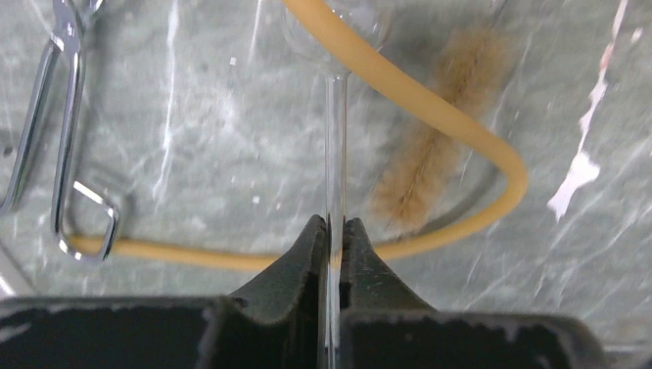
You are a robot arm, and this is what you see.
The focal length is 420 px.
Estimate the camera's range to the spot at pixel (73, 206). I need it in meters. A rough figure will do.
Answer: 0.21 meters
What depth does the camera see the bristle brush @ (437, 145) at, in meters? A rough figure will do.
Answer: 0.18 meters
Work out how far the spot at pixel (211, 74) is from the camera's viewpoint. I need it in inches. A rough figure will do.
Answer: 7 inches
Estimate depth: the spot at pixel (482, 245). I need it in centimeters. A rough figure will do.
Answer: 22 centimeters
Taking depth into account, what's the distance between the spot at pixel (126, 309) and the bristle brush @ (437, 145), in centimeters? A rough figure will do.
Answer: 16 centimeters
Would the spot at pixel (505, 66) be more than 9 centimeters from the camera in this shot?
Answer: yes
